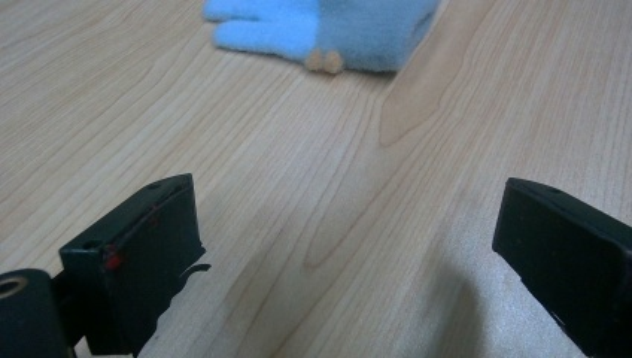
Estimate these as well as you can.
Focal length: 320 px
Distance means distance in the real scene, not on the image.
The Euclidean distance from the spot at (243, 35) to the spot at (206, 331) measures 14.2 cm.
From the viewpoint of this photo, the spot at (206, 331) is 10.3 cm away.
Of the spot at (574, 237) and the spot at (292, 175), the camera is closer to the spot at (574, 237).
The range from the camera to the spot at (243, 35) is 17.0 cm.
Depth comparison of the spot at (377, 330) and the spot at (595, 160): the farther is the spot at (595, 160).
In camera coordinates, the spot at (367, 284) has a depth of 10.7 cm.
